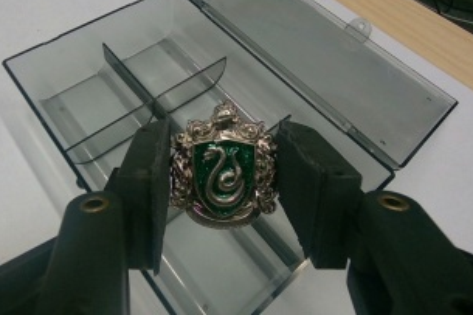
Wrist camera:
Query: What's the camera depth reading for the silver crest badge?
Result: 3.4 inches
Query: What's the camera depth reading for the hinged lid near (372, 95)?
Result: 9.5 inches
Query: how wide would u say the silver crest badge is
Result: 1.1 inches
